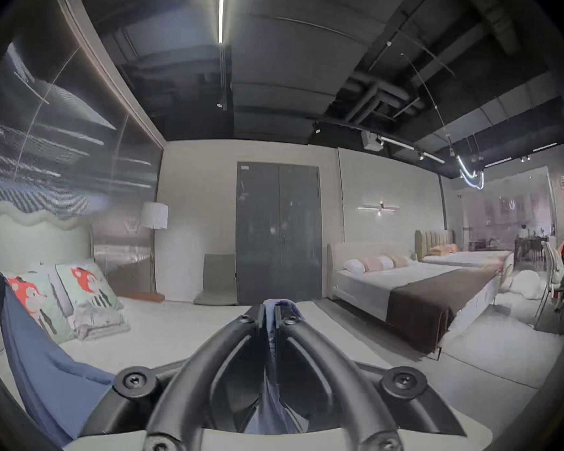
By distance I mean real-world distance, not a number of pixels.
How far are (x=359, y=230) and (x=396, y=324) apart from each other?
6.901 ft

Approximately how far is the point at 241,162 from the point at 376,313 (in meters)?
2.95

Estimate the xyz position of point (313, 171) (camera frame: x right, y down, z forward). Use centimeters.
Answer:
(58.0, -97.7, 322.8)

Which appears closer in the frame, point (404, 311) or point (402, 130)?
point (404, 311)

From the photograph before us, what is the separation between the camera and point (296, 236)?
10.039 feet

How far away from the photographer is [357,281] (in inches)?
88.51

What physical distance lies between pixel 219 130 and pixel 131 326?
320.7 centimetres

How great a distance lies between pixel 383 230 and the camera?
340.5 cm

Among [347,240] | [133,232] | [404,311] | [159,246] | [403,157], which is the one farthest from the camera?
[403,157]

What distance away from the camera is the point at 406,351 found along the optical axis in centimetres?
117.0

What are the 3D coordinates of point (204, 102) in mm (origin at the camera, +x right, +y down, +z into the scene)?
(-1503, -2438, 2904)

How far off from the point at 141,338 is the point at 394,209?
434.6 cm

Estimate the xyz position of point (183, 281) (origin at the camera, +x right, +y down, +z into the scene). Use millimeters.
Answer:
(-1557, 883, 2566)

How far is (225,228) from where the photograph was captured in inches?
111.17

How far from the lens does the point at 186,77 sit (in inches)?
87.96

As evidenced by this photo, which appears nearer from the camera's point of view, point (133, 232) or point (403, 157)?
point (133, 232)

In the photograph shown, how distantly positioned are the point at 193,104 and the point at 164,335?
382.2cm

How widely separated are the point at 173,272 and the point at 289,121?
2.99m

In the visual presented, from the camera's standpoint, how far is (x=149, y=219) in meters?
1.87

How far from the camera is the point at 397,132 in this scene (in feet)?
11.30

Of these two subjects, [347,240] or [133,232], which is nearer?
[133,232]

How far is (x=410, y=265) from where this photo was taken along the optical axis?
274.9cm

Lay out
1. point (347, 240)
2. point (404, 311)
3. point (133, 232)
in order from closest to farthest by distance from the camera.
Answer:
point (404, 311) < point (133, 232) < point (347, 240)
